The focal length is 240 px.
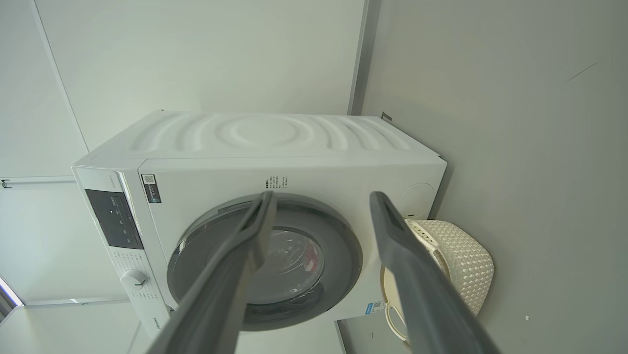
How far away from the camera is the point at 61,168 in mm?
799

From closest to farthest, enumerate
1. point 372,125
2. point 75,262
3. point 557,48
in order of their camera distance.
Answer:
point 557,48, point 372,125, point 75,262

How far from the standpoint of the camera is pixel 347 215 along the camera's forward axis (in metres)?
0.512

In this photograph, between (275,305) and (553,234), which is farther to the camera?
(275,305)

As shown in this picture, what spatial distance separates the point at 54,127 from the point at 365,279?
104.8cm

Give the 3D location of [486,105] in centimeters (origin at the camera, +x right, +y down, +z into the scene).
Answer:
(32.9, -12.8, 44.3)

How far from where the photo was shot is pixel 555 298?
1.061ft

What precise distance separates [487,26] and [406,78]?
279mm

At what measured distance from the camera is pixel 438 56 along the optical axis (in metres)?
0.571

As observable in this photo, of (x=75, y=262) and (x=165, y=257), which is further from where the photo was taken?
(x=75, y=262)

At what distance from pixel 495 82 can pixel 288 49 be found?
63.3 cm

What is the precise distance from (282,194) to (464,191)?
0.376 m

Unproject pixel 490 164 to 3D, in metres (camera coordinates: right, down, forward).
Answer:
(0.331, -0.019, 0.435)

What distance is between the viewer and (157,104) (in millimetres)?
814

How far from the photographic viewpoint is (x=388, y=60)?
79.3 centimetres

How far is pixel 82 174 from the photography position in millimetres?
385

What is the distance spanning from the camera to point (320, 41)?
0.833 meters

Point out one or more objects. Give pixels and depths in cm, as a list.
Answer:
- machine (294,177): 44.8 cm
